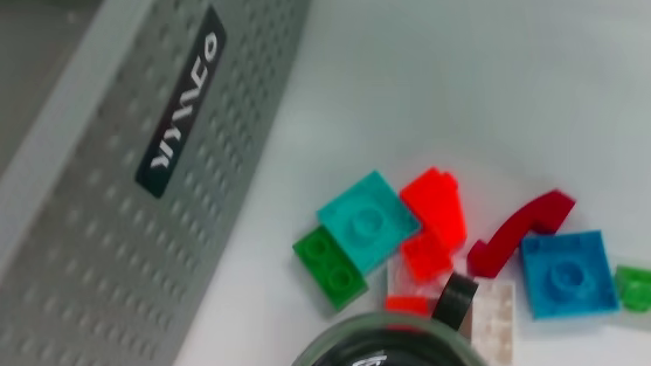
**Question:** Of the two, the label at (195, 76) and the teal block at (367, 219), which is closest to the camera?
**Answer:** the label

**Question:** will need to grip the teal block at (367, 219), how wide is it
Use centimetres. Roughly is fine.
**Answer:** roughly 3 cm

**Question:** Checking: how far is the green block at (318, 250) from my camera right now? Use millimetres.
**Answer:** roughly 285 mm

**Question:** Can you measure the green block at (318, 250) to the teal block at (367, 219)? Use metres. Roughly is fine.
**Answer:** roughly 0.02 m

